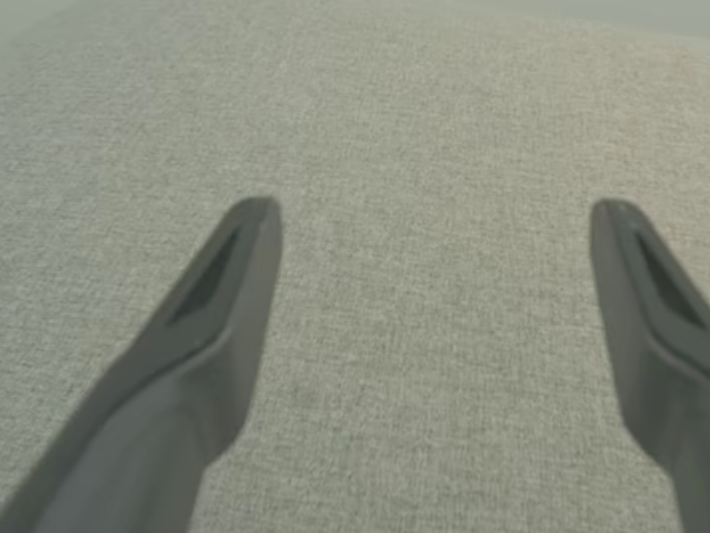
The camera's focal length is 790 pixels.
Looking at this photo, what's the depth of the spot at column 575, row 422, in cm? 22.5
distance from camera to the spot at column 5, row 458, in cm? 21.5
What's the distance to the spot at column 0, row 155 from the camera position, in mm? 321
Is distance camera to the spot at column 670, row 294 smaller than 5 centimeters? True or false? false
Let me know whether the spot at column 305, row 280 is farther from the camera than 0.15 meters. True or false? true
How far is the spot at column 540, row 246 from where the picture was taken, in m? 0.278
